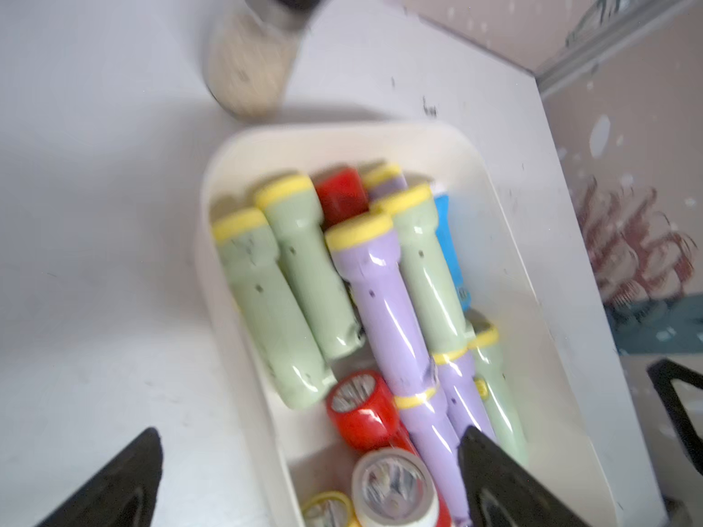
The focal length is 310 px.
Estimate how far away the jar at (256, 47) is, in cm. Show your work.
Actual size ≈ 6.5 cm
Edge pixels: (211, 28), (294, 64)
Apparent size = √((294 - 211)² + (64 - 28)²) = 90 px
Depth = focal length × actual size / apparent size = 310 × 6.5 / 90 = 22.4 cm
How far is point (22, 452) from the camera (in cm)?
14.9
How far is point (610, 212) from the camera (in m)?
0.55
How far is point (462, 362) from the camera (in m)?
0.25
